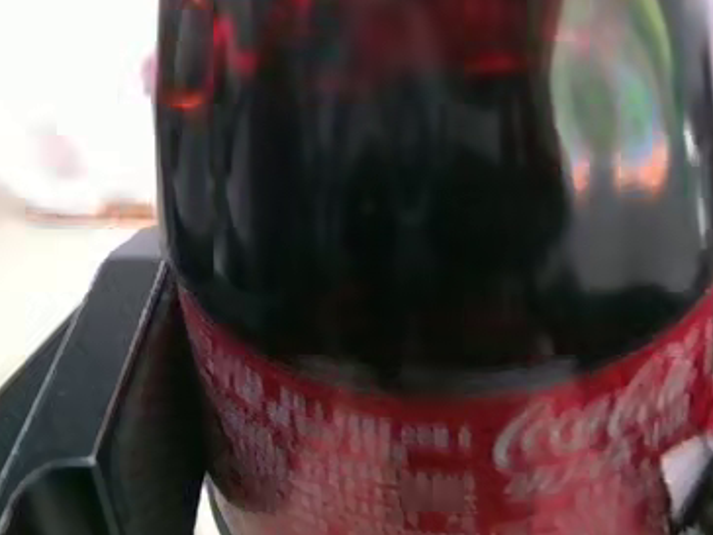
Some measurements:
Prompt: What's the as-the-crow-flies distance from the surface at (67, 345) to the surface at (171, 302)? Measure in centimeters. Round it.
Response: 1

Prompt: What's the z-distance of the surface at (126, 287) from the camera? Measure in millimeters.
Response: 71

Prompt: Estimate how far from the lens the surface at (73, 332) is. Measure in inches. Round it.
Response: 3

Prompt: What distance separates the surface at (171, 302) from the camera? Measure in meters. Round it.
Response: 0.07

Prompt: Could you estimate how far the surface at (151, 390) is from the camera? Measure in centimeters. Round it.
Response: 6

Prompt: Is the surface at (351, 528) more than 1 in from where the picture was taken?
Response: yes

